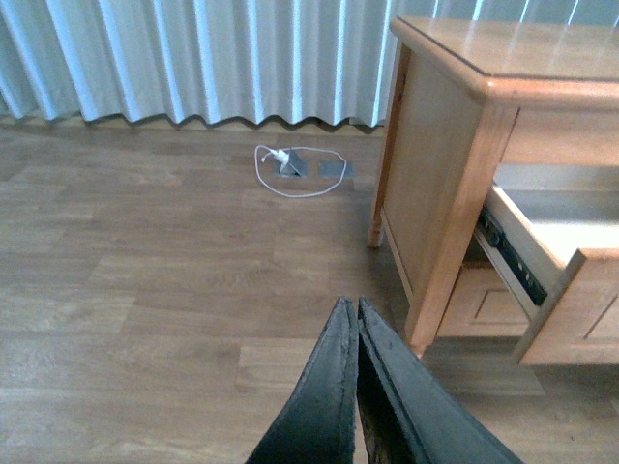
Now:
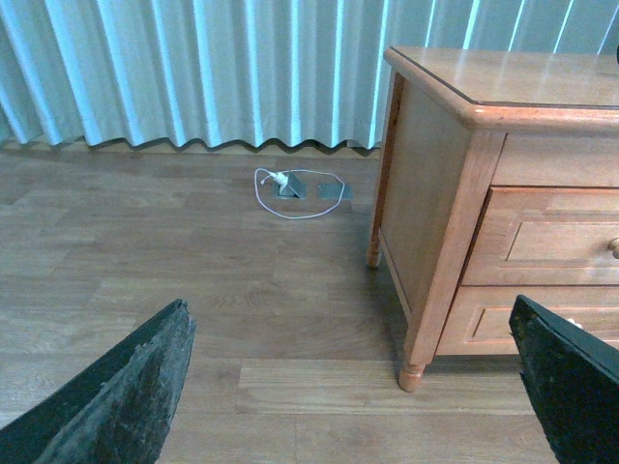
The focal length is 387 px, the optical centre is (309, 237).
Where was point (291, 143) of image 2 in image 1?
[292, 120]
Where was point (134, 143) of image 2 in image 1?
[132, 119]
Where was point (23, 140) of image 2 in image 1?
[18, 115]
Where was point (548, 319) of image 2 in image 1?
on the gripper
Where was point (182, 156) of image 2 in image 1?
[180, 132]
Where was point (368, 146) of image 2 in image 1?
[372, 124]
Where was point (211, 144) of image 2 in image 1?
[210, 120]
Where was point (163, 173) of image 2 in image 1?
[162, 150]
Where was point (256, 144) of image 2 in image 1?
[257, 121]
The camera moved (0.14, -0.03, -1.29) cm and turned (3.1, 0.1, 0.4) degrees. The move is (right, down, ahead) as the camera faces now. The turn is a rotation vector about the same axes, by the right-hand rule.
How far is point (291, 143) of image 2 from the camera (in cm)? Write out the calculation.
In image 1: (292, 120)
Lens distortion: small
Without the rotation = (292, 120) rotated by (-3.1, -0.1, -0.4) degrees = (291, 143)
Shift in x = 291 − 291 = 0 px, too small to triangulate
Depth ≈ 156.5 cm
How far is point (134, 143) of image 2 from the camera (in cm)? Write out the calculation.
In image 1: (132, 119)
Lens distortion: small
Without the rotation = (132, 119) rotated by (-3.1, -0.1, -0.4) degrees = (133, 143)
Shift in x = 133 − 134 = -1 px, too small to triangulate
Depth ≈ 153.6 cm
